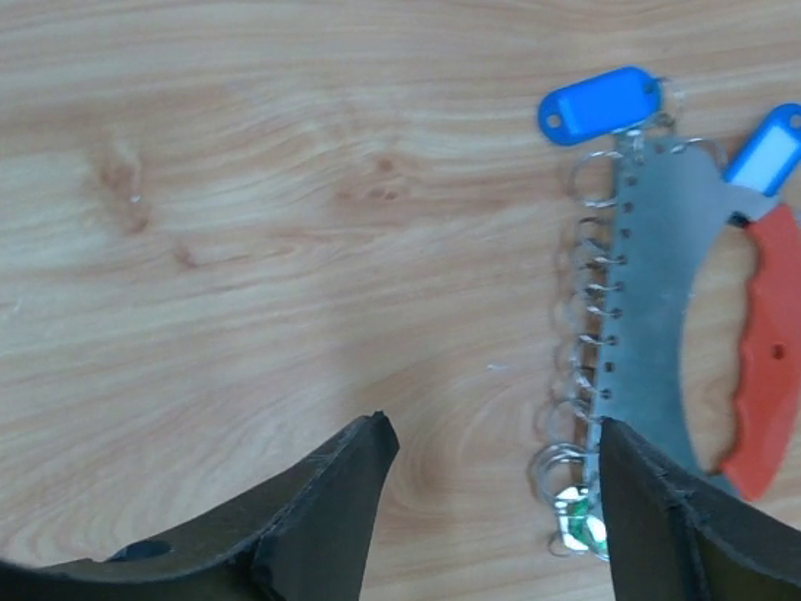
**Question:** In the photo, does the blue-headed key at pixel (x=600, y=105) lie right or left of the red grip?
**Answer:** left

**Question:** Tell me whether the red grip needs to go down or up in the image to reach the blue-headed key.
**Answer:** up

**Question:** Is the blue-headed key too wide to go between the gripper's fingers at their full opening of 2 in?
**Answer:** no

